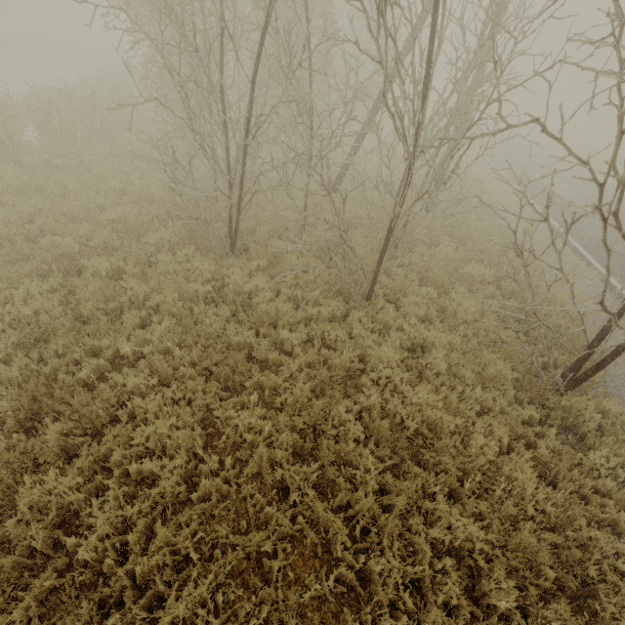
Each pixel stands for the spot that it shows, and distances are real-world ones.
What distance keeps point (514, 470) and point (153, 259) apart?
7.64m

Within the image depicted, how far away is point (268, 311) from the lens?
6.17 metres

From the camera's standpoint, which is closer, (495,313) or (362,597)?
(362,597)

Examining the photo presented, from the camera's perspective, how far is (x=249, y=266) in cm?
730

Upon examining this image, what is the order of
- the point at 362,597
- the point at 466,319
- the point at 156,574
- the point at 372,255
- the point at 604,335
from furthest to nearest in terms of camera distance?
the point at 372,255, the point at 466,319, the point at 604,335, the point at 362,597, the point at 156,574

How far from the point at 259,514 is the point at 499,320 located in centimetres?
643

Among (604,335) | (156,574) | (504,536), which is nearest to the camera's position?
(156,574)

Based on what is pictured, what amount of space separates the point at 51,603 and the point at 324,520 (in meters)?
2.84

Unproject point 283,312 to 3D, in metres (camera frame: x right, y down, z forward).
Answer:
(-0.58, -0.01, 6.32)

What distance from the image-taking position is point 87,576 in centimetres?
316

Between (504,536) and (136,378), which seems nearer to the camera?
(504,536)

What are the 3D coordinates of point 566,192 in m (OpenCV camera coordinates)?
(12.50, -5.88, 15.36)

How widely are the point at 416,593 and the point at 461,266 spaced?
23.5ft

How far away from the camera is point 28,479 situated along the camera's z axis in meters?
3.36

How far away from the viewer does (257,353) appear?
547 cm

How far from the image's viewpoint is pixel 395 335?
6043 millimetres

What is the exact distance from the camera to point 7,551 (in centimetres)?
334

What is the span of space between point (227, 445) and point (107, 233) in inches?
238

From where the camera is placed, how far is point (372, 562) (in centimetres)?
337

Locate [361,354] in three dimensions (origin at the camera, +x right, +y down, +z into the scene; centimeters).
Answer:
(93, 78, 591)

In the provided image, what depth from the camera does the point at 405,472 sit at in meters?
4.14

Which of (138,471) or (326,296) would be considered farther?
(326,296)
